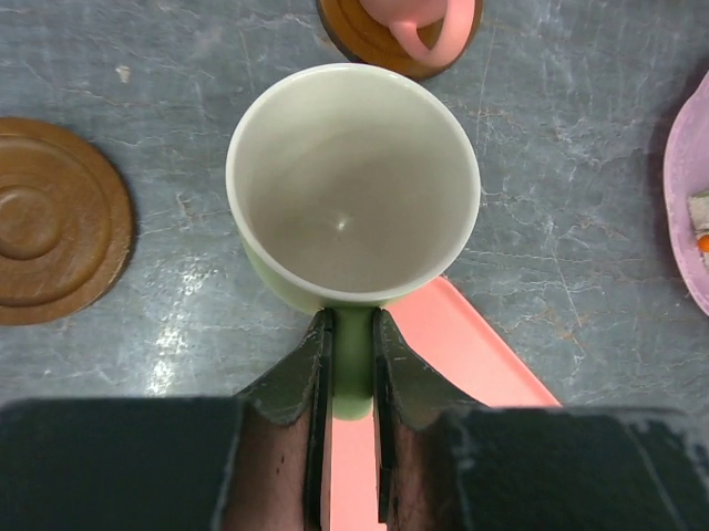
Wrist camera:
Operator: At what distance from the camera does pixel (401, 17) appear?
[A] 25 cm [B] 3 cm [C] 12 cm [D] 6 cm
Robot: [A] 25 cm
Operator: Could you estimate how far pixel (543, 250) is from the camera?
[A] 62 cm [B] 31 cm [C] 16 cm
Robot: [B] 31 cm
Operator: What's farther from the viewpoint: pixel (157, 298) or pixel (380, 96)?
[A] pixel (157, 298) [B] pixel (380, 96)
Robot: [A] pixel (157, 298)
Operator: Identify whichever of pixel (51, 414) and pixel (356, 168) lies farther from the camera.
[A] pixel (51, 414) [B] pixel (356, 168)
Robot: [B] pixel (356, 168)
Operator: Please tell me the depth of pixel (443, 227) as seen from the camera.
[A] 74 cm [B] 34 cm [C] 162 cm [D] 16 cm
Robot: [D] 16 cm
